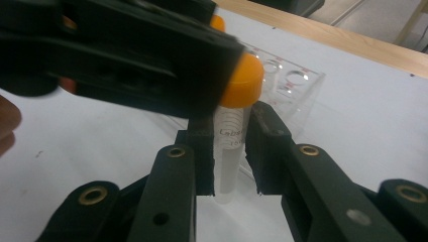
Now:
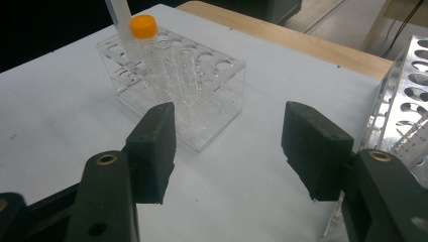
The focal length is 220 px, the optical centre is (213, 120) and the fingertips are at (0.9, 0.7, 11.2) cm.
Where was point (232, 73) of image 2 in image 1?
[309, 89]
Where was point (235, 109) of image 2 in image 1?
[296, 128]
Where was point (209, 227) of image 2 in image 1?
out of view
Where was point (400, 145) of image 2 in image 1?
out of view
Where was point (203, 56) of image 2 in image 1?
[267, 66]
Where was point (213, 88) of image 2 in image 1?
[291, 110]
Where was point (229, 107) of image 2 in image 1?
[295, 129]
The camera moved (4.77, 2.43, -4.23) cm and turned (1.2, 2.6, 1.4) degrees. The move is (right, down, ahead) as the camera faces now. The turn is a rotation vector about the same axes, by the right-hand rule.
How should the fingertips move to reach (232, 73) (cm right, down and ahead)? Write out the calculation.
Same point in image 1: (309, 89)
Lens distortion: small
Without the rotation = (309, 89) rotated by (-1.2, -2.6, -1.4) degrees = (296, 92)
Disparity in x = 296 - 232 = 64 px
Pixels from centre = 296 - 213 = 83 px
Depth = (focal length * move right - pixels from centre * move ahead) / disparity = (220 * 4.77 - 83 * (-4.23)) / 64 = (1049.4 - (-351.09)) / 64 = 1400.49 / 64 = 21.9 cm
Right of the camera = (x - centre x) * depth / focal length = (232 - 213) * 21.9 / 220 = 1.9 cm
Down from the camera = (y - centre y) * depth / focal length = (73 - 120) * 21.9 / 220 = -4.7 cm
Offset = (right, down, depth) - fingertips = (1.9, -4.7, 21.9) - (0.9, 0.7, 11.2) = (1.0, -5.4, 10.7) cm
Between the fingers? no
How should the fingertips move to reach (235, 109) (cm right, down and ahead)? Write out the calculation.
Same point in image 1: (296, 128)
Lens distortion: small
Without the rotation = (296, 128) rotated by (-1.2, -2.6, -1.4) degrees = (285, 131)
Disparity in x = 285 - 235 = 50 px
Pixels from centre = 285 - 213 = 72 px
Depth = (focal length * move right - pixels from centre * move ahead) / disparity = (220 * 4.77 - 72 * (-4.23)) / 50 = (1049.4 - (-304.56)) / 50 = 1353.96 / 50 = 27.1 cm
Right of the camera = (x - centre x) * depth / focal length = (235 - 213) * 27.1 / 220 = 2.7 cm
Down from the camera = (y - centre y) * depth / focal length = (109 - 120) * 27.1 / 220 = -1.4 cm
Offset = (right, down, depth) - fingertips = (2.7, -1.4, 27.1) - (0.9, 0.7, 11.2) = (1.8, -2.1, 15.9) cm
Between the fingers? no
